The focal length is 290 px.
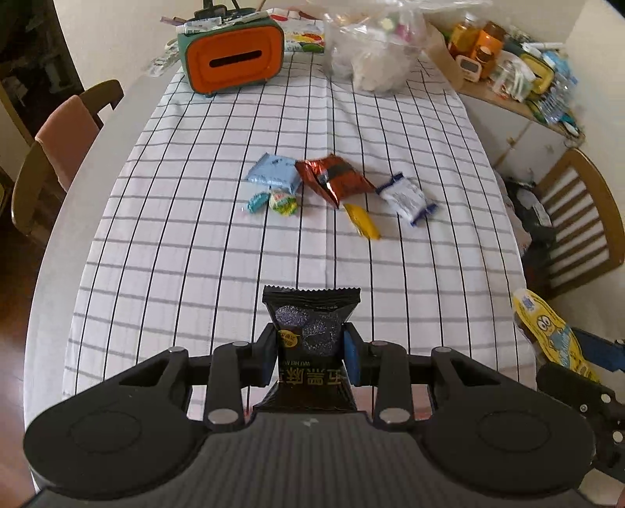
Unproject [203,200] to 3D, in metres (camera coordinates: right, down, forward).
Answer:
(-0.152, -0.086, 0.395)

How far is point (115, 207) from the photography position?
14.80 inches

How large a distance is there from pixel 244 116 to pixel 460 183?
0.406 m

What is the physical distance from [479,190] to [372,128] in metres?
0.229

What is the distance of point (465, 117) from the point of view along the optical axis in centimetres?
55.7

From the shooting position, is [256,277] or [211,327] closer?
[211,327]

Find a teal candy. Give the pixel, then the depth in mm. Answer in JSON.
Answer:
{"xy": [256, 203], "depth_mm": 389}

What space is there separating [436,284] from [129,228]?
442 mm

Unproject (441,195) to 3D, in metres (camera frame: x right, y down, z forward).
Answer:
(0.218, -0.108, 0.443)

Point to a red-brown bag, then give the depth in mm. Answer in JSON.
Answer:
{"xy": [332, 180], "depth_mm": 361}

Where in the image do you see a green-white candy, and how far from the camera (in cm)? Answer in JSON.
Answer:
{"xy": [283, 201], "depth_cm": 38.6}

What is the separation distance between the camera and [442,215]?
1.393 ft

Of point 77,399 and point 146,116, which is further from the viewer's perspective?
point 146,116

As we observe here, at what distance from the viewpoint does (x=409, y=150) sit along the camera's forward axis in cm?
47.9

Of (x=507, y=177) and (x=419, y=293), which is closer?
(x=419, y=293)

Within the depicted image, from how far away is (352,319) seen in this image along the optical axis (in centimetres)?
34.6

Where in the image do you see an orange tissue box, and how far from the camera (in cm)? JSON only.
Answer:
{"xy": [234, 59], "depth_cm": 43.7}

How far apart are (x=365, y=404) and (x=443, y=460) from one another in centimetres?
28.4

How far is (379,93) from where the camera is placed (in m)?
0.545

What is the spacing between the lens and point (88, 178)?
396 mm

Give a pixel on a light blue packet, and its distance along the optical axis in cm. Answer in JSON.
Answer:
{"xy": [274, 176], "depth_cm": 40.4}

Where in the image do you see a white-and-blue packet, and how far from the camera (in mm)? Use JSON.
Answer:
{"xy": [406, 197], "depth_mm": 410}

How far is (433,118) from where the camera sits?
1.753 ft
